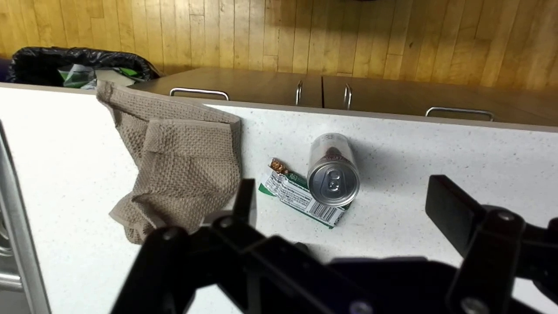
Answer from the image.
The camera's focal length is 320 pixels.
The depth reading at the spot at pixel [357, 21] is 118.5 cm.
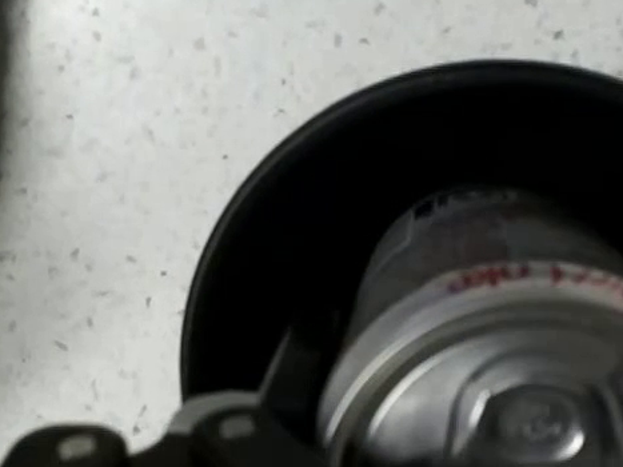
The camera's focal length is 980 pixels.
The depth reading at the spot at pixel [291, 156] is 18.0 cm.
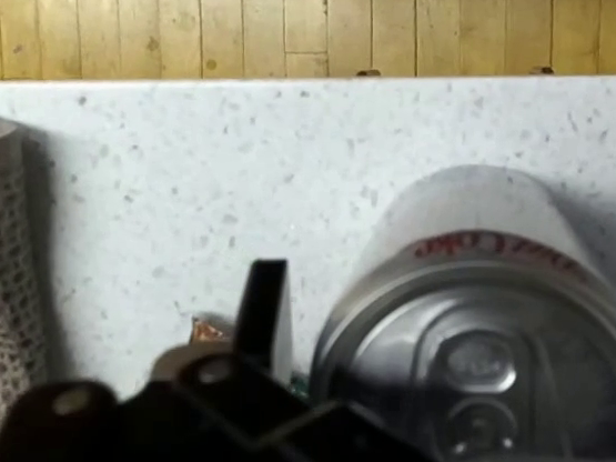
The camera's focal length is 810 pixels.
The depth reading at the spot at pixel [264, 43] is 115.3 cm.
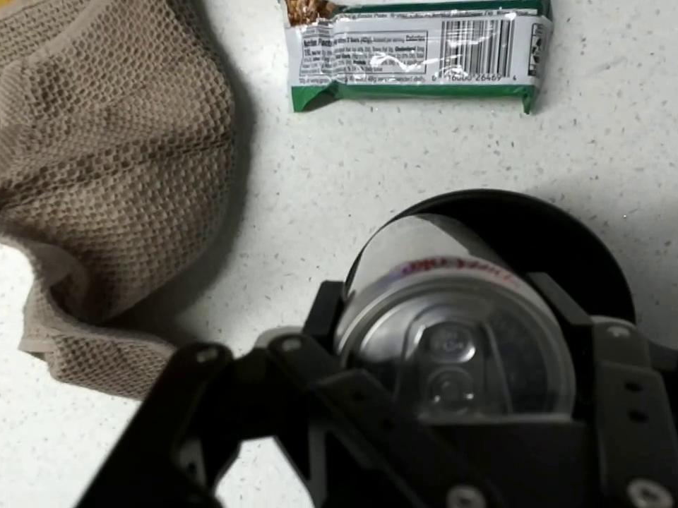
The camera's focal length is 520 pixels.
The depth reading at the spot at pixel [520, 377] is 12.1 cm.
